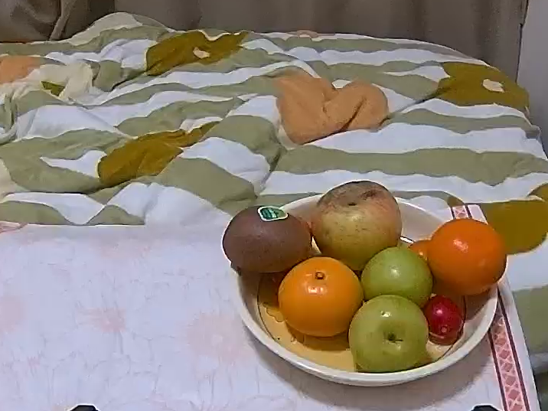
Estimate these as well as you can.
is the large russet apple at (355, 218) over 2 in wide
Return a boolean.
true
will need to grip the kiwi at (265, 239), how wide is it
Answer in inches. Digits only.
2.5
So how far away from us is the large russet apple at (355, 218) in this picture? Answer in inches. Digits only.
16.7
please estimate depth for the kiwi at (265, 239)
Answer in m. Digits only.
0.404
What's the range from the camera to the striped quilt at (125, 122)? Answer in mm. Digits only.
1039
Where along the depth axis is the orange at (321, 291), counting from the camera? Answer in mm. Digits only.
389
